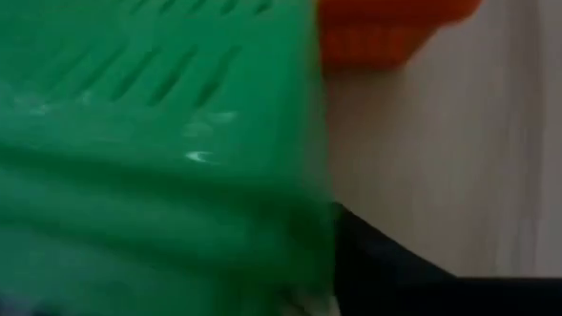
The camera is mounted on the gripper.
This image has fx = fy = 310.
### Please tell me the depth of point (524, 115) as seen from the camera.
24.2 cm.

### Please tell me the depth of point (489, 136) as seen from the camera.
24.7 cm.

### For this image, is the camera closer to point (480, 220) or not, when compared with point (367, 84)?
Yes.

